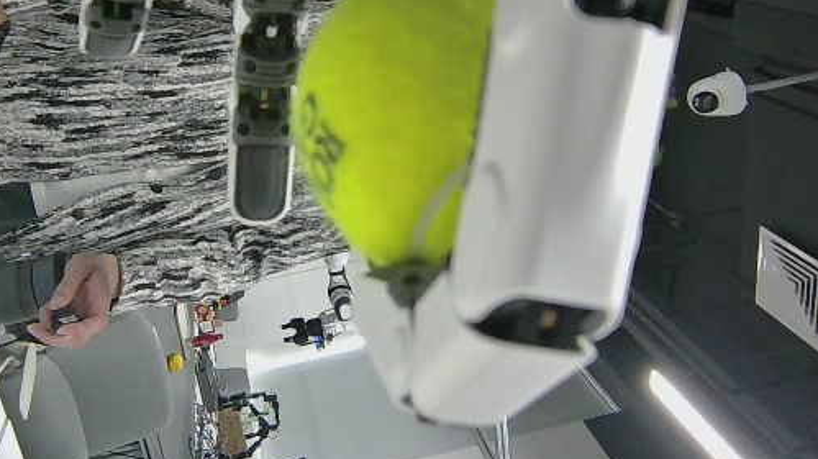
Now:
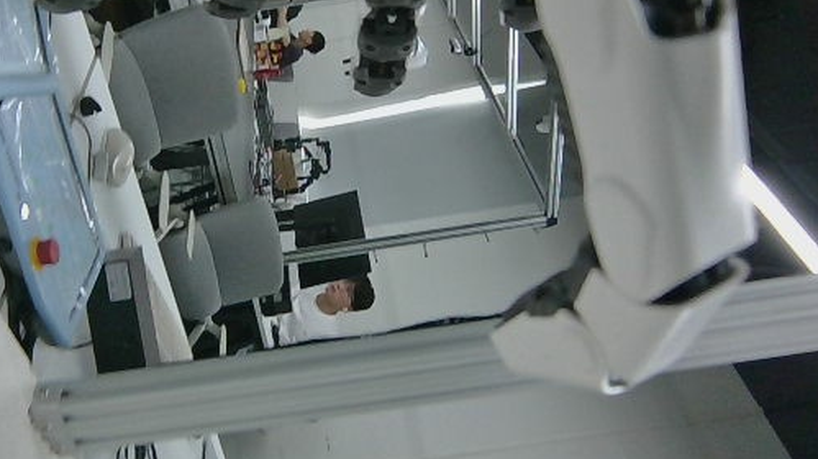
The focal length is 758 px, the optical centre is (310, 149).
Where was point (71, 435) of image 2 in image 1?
out of view
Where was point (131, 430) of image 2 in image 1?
out of view
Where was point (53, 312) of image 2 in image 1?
out of view
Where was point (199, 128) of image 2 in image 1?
[128, 433]
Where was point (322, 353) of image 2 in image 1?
out of view
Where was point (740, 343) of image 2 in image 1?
out of view
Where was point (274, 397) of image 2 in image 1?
out of view
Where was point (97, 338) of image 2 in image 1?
out of view
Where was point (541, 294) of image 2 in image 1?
on the gripper
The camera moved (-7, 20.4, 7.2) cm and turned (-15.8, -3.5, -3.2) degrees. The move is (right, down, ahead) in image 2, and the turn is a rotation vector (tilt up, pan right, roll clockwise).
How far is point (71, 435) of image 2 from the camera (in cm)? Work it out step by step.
Same point in image 1: out of view, so can't triangulate
Estimated depth ≈ 65.8 cm
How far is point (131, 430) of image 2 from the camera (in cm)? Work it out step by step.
Same point in image 1: out of view, so can't triangulate
Estimated depth ≈ 65.4 cm
